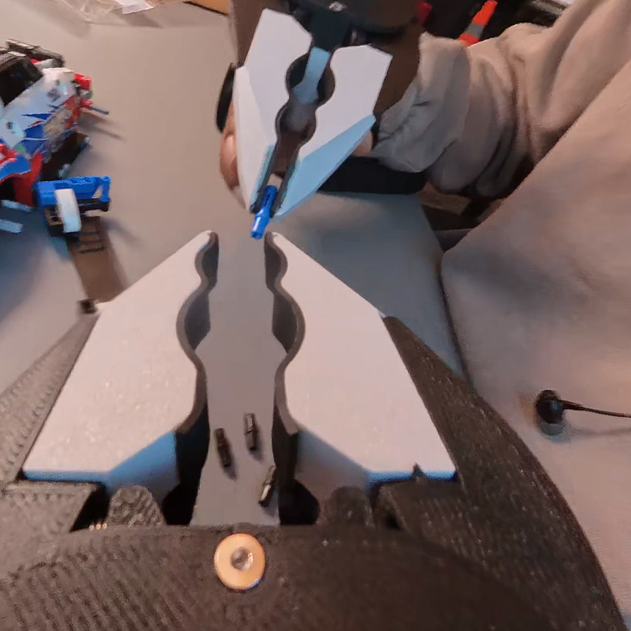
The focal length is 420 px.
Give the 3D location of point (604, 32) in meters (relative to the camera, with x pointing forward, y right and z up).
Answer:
(0.312, 0.196, 0.199)

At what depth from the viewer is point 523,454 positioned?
7.6 centimetres

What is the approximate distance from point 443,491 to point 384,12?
0.213 metres

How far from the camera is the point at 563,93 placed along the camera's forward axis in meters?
0.341

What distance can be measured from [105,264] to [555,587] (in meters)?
0.227

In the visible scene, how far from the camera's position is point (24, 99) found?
8.17 inches

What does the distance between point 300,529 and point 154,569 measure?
0.060ft

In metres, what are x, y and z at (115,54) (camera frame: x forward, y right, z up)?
(0.385, -0.211, 0.276)

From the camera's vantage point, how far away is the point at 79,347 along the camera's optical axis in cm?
8.0

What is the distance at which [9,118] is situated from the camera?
195mm

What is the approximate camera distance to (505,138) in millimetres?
373

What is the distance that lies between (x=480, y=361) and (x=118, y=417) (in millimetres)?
245

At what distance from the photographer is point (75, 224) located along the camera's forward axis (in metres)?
0.210

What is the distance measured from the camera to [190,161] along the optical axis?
0.317m

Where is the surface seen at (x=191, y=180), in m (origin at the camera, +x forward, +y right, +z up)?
(0.301, -0.097, 0.105)

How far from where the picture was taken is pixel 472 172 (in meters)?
0.384
